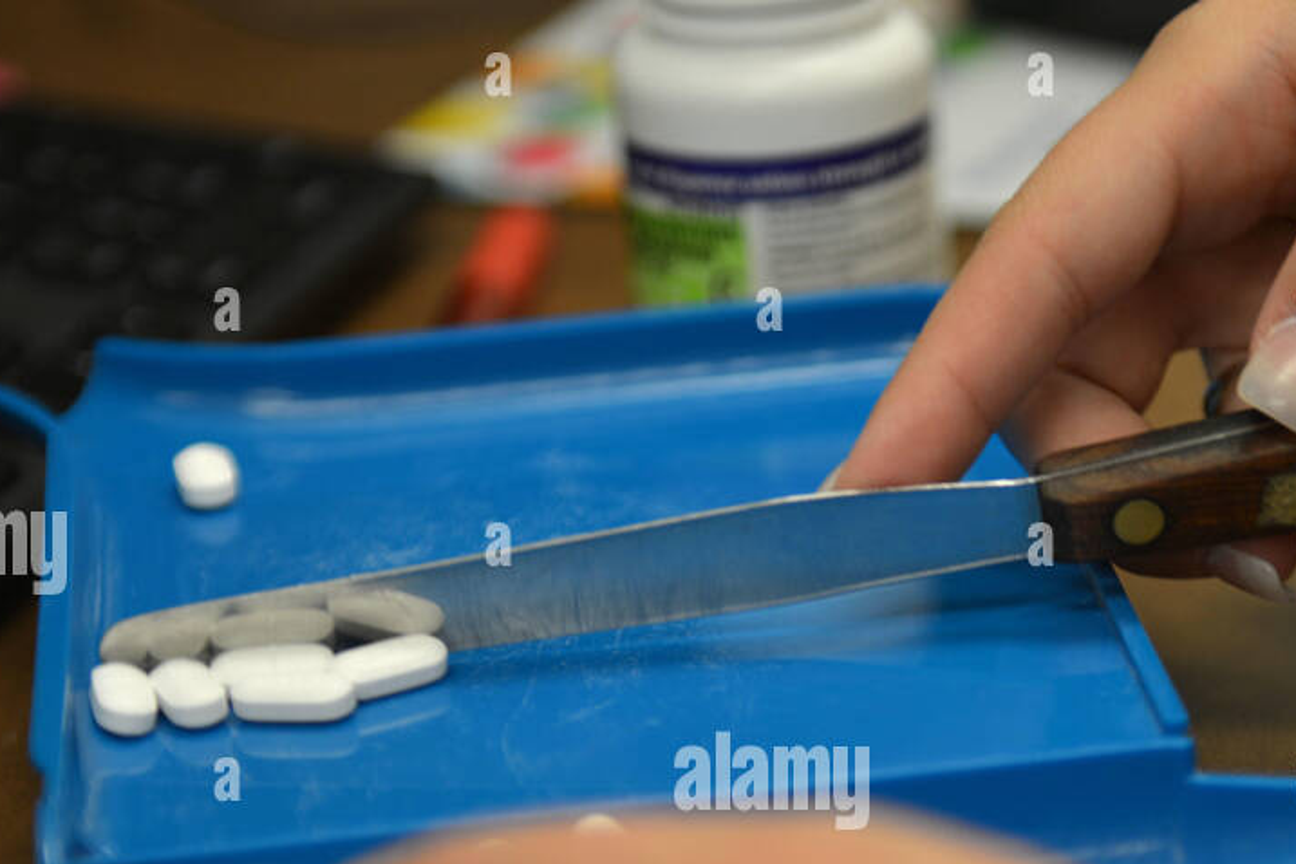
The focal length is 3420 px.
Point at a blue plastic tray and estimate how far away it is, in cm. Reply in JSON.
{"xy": [597, 704], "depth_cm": 43.7}
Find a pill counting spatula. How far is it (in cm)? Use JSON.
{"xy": [1092, 501], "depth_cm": 44.1}
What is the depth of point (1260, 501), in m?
0.447
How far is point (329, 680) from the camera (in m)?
0.433
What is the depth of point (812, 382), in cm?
50.9
